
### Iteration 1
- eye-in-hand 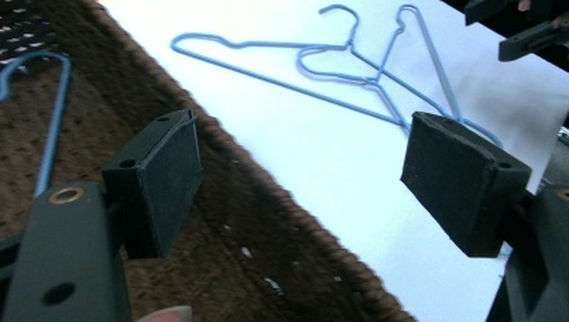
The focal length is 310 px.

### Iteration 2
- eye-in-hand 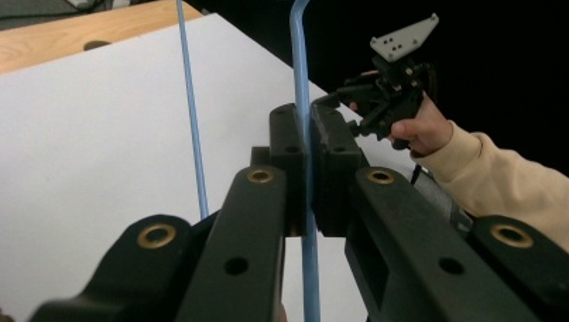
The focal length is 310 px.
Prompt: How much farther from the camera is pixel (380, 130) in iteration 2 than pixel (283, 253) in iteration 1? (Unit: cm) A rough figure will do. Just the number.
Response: 20

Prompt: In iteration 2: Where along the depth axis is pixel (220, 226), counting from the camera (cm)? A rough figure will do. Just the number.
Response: 6

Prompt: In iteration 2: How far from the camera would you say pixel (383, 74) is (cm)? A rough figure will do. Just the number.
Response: 38

